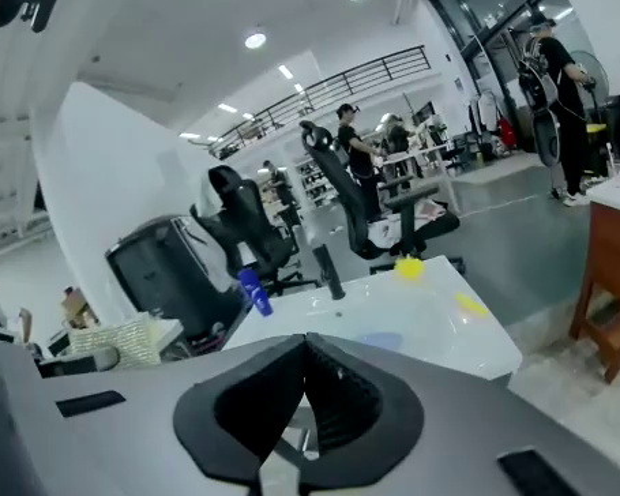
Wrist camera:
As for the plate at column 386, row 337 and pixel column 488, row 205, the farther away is pixel column 488, row 205.
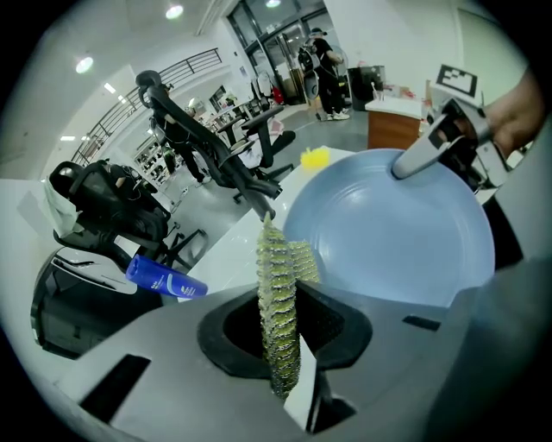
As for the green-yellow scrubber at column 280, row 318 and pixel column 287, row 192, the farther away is pixel column 287, row 192.
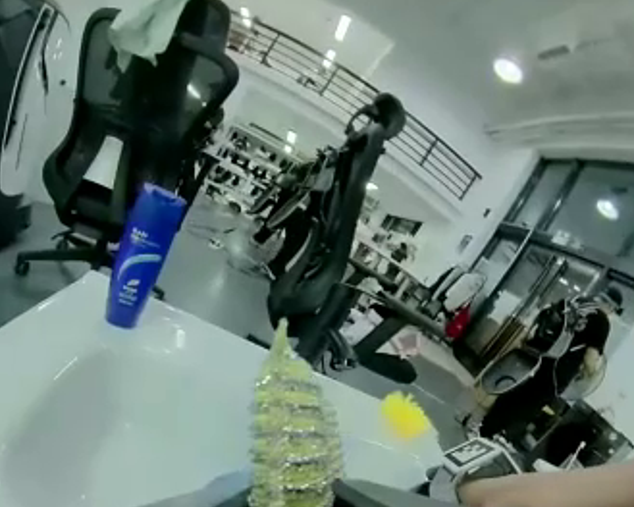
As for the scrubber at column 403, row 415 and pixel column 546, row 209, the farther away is pixel column 546, row 209.
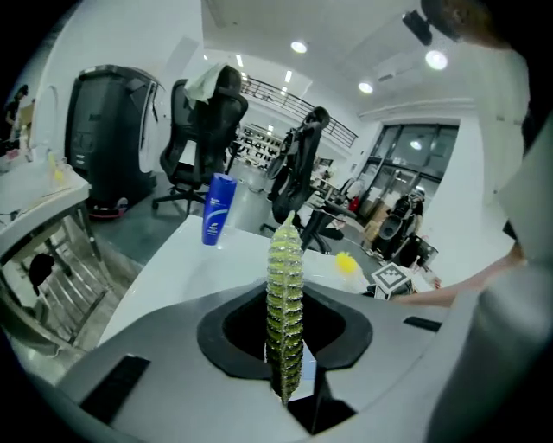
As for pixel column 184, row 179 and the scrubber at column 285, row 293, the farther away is pixel column 184, row 179.
